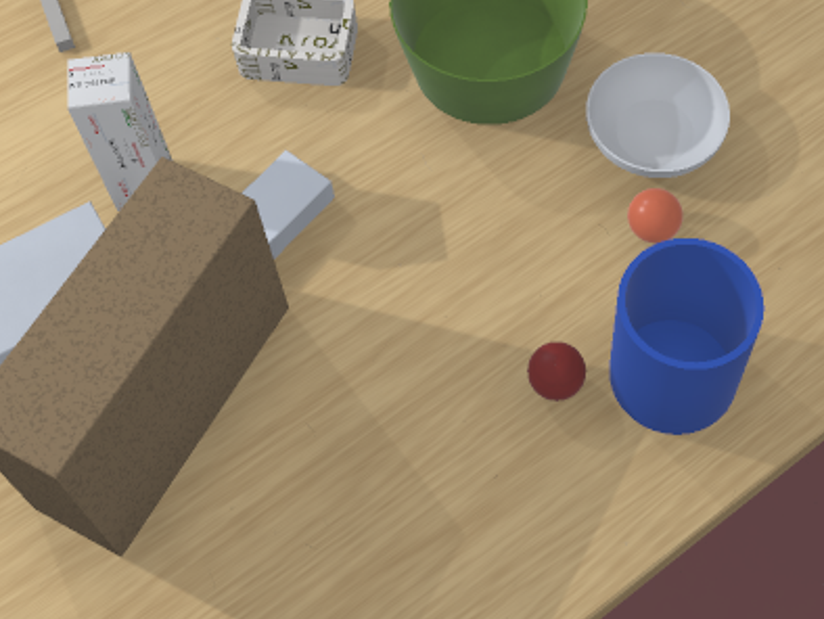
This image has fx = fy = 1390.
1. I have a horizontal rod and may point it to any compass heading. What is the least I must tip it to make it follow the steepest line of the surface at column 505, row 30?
0°
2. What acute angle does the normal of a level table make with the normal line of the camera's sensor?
26°
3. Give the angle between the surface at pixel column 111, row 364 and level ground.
0°
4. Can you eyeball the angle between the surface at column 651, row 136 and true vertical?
90°
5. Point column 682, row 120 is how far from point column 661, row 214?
11.2 cm
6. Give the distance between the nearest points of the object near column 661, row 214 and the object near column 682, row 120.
1.2 cm
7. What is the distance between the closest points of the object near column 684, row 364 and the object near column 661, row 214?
5.0 cm
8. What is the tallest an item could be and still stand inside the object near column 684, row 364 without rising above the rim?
10.9 cm
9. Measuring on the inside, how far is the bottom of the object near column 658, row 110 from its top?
2.8 cm
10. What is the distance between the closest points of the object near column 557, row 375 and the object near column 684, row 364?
1.7 cm
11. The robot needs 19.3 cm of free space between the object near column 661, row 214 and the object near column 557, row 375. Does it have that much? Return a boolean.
False
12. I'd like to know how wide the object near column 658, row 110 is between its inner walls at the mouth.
10.3 cm
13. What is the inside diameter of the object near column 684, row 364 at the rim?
8.2 cm
